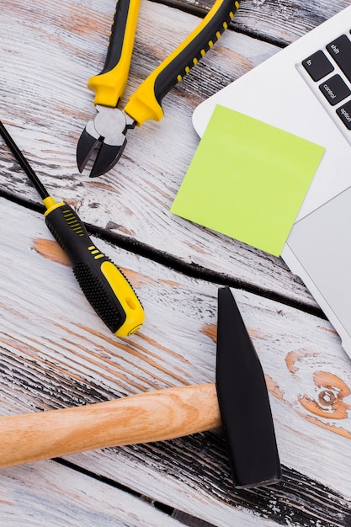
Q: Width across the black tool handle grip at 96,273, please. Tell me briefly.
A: The black tool handle grip at 96,273: about 24 mm.
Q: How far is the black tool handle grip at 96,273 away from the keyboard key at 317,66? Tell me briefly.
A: The distance is about 197 mm.
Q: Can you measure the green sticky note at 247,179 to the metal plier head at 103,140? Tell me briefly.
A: approx 97 mm
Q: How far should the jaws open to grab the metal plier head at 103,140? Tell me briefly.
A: About 28 mm, judging by the image.
